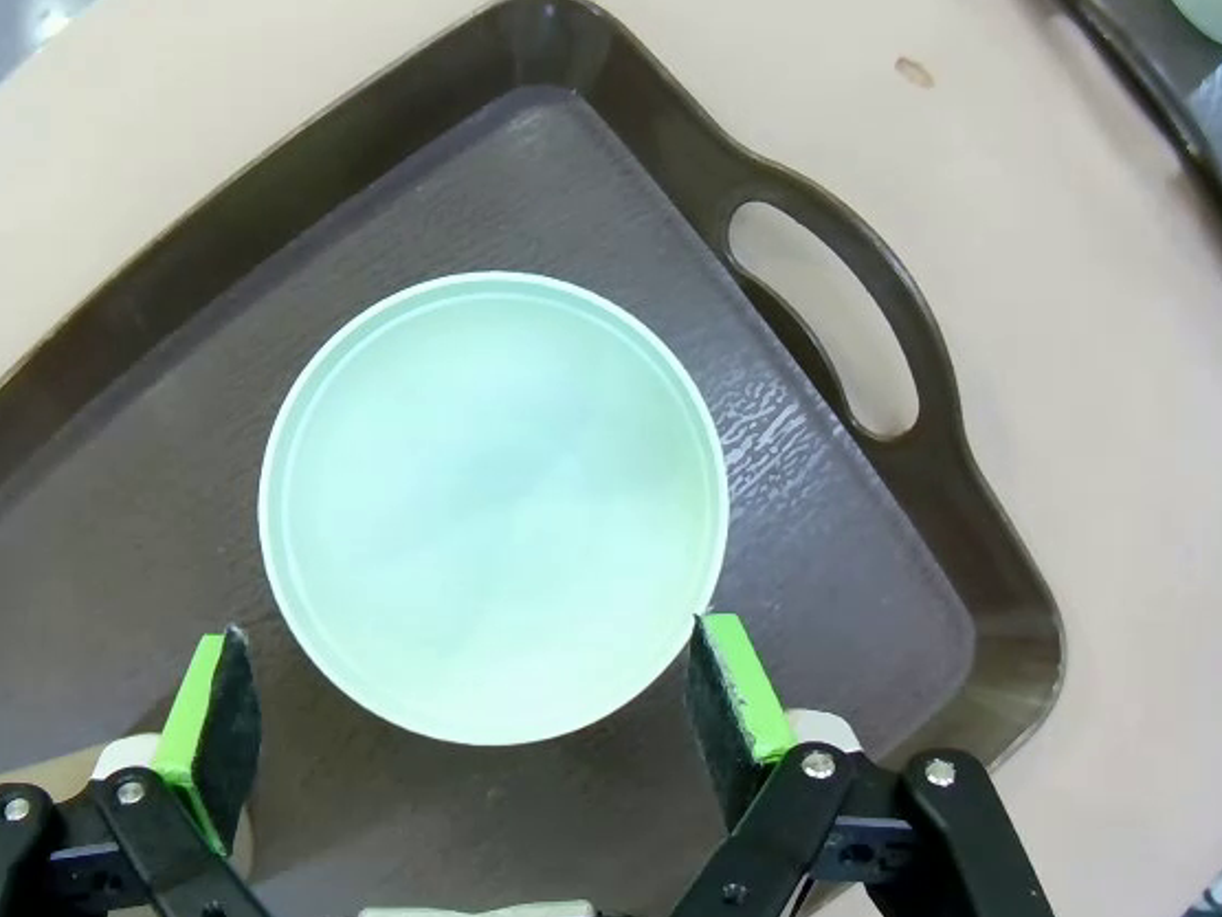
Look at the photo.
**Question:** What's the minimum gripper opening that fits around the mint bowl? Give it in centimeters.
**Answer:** About 11.3 centimetres

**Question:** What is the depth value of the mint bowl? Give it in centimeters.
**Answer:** About 19.3 centimetres

